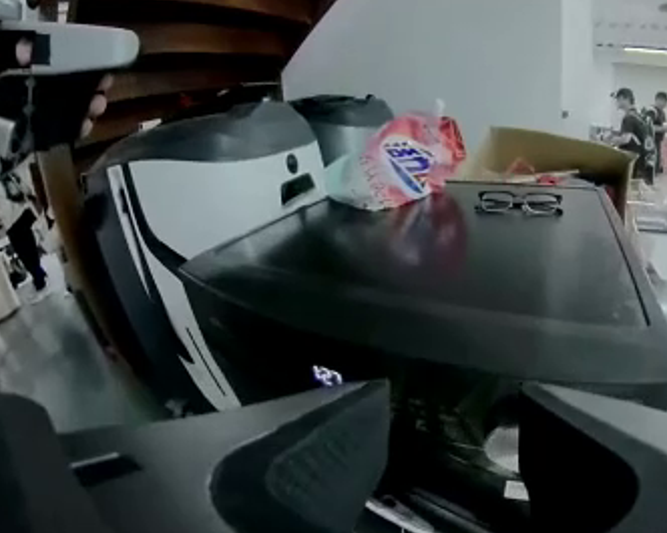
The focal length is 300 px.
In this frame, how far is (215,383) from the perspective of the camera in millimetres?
921

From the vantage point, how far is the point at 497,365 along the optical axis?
0.608ft

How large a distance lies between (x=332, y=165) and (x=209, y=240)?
33.5 centimetres

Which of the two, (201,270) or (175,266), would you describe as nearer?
(201,270)

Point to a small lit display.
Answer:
(328,377)

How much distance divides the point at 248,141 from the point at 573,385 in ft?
2.46

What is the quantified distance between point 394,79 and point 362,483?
177.9 cm

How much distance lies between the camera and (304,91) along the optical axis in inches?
73.00

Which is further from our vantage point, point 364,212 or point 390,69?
point 390,69

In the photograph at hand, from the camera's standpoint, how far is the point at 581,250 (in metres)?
0.28

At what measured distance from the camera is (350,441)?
0.310ft

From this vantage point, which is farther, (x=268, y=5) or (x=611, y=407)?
(x=268, y=5)

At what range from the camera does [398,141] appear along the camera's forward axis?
52.6 centimetres

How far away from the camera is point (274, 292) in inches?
14.06

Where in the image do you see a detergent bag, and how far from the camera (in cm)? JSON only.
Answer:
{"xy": [404, 157], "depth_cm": 52.4}

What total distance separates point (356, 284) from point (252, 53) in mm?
1870

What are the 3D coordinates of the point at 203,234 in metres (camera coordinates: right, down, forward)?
(-0.294, -0.067, 0.716)

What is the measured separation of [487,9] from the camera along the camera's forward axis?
103.9cm

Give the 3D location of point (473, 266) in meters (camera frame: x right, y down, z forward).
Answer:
(0.150, 0.002, 0.308)
